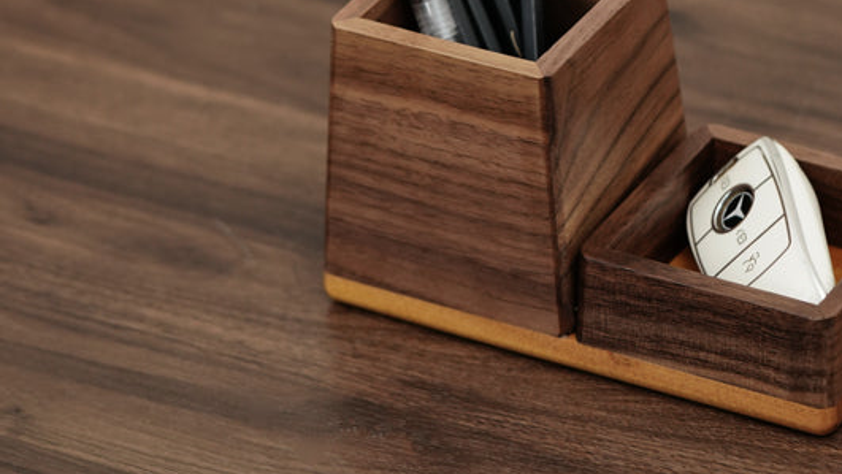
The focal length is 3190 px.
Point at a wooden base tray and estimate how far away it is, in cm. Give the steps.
Location: (587, 355)
Endpoints: (325, 284), (834, 427)
Span in pixels = sqrt((834 - 325)**2 + (427 - 284)**2) = 529 px
Actual span ~ 16.2 cm
Distance = focal length * actual span / span in pixels = 3190 * 16.2 / 529 = 97.7 cm
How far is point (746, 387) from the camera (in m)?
0.957
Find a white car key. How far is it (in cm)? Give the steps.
Location: (761, 225)
Endpoints: (723, 165), (812, 301)
Span in pixels = sqrt((812 - 723)**2 + (301 - 165)**2) = 163 px
Actual span ~ 4.9 cm
Distance = focal length * actual span / span in pixels = 3190 * 4.9 / 163 = 95.9 cm
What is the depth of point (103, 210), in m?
1.056
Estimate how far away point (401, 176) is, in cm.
97.5
